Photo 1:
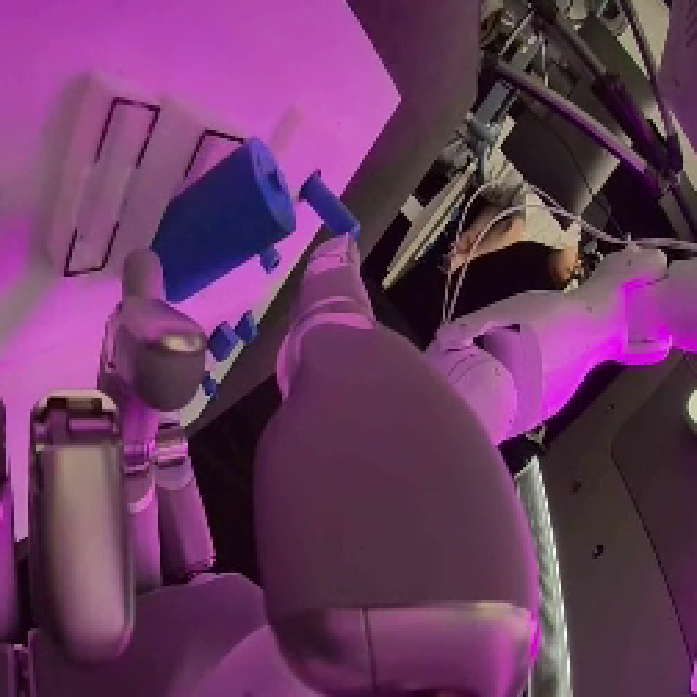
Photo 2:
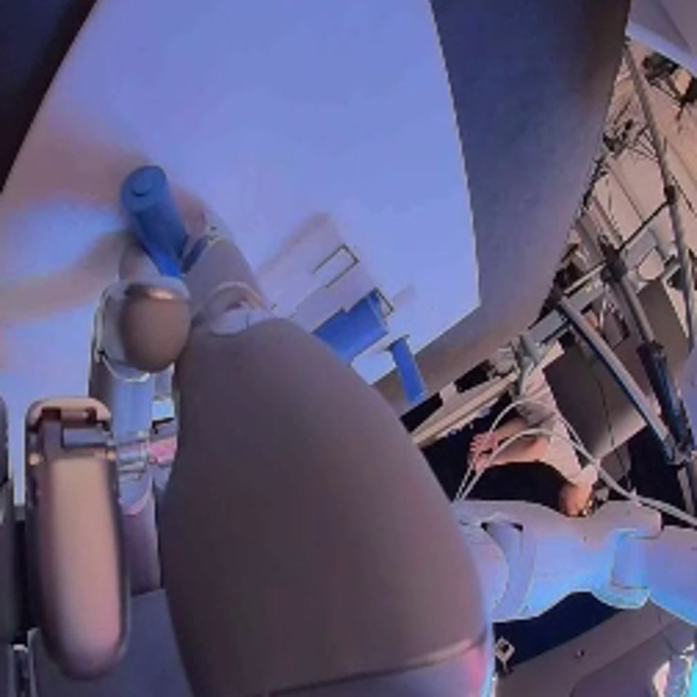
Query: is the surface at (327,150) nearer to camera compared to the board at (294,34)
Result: no
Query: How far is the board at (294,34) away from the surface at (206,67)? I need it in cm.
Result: approximately 2.5 centimetres
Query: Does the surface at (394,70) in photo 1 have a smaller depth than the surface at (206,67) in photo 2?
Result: no
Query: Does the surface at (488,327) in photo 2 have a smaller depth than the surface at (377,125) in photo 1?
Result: no
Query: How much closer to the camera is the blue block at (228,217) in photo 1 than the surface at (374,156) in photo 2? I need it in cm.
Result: 2.6 centimetres
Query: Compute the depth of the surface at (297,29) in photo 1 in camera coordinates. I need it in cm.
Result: approximately 13.9 centimetres
